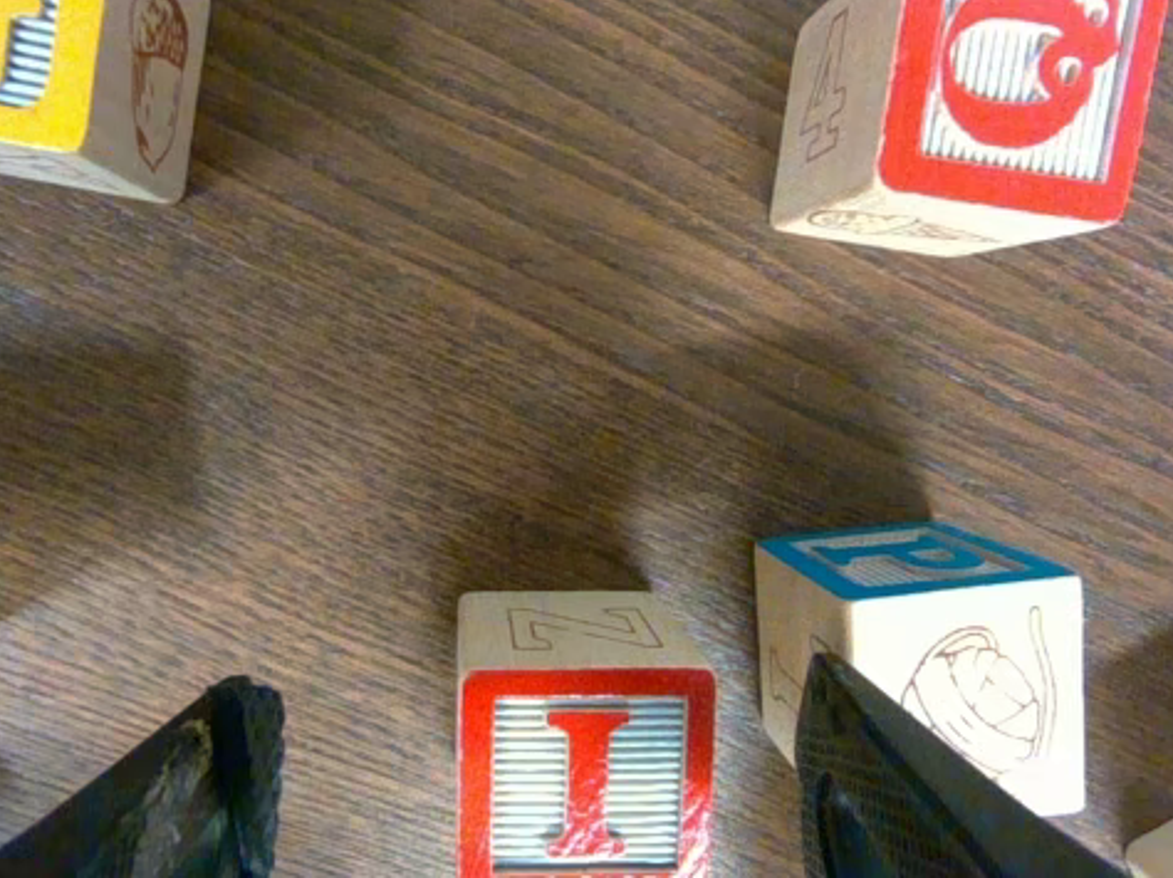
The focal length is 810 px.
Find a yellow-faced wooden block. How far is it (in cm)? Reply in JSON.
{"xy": [33, 82], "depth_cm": 8.4}
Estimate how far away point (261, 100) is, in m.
0.12
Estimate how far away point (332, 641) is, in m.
0.12
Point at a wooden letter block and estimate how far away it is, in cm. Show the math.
Location: (585, 753)
Edges: (459, 734), (713, 734)
Apparent size = 713 − 459 = 254 px
Real size ≈ 3.1 cm
Depth = focal length × real size ÷ apparent size = 810 × 3.1 ÷ 254 = 9.9 cm
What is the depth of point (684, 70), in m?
0.12
